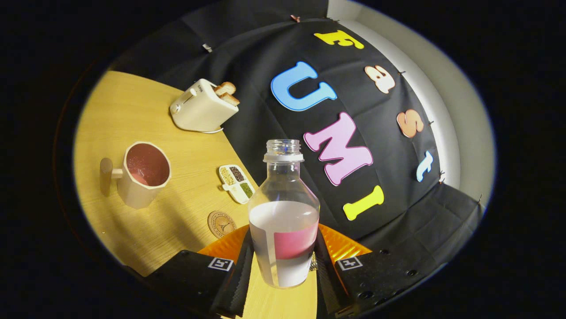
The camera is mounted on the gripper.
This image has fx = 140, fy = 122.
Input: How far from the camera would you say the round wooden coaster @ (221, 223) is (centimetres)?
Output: 28.3 cm
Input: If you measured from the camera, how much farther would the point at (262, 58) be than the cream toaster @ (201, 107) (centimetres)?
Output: 28.8 cm
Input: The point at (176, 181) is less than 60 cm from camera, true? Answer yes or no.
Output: yes
